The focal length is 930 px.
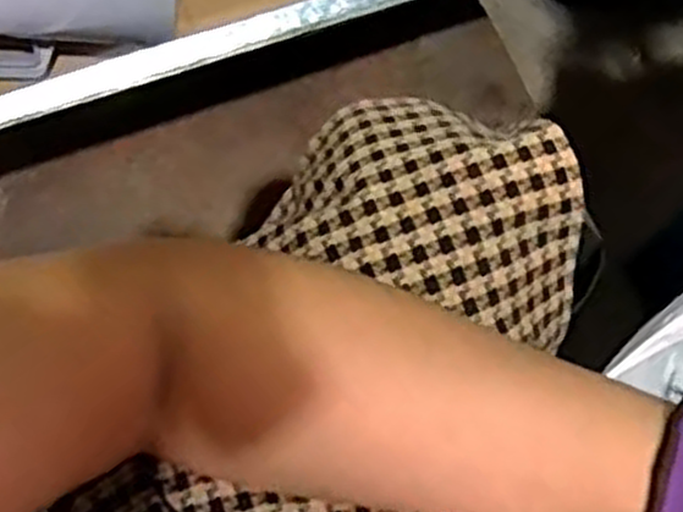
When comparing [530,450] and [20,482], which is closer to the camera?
[20,482]

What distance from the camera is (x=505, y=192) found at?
0.415 m

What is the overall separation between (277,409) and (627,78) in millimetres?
940

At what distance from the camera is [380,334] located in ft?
1.120

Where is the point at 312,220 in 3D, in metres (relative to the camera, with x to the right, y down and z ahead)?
(-0.014, -0.017, 0.436)

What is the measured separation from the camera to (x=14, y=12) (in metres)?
0.744

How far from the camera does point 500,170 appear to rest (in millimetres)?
418

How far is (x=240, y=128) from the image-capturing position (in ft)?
3.259

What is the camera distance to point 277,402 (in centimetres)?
34.6

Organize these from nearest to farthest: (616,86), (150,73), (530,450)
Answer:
(530,450) → (150,73) → (616,86)

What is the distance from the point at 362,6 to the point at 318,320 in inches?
18.04

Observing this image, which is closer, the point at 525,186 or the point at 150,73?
the point at 525,186

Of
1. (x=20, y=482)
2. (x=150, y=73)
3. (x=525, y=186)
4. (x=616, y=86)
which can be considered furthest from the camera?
(x=616, y=86)

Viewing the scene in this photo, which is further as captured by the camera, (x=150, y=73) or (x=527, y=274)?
(x=150, y=73)

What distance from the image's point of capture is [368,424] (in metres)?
0.343

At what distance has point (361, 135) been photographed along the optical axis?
453 mm

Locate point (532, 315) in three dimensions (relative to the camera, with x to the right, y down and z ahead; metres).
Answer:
(0.086, 0.026, 0.436)

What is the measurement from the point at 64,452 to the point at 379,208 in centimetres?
17.7

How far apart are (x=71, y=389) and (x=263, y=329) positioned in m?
0.074

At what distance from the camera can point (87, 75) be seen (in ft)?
2.264

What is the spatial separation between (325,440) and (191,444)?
0.054 metres

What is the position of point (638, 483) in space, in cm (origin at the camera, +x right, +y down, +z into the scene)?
(9.9, 7.5, 32.8)

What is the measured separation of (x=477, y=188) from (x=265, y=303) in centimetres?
12.2
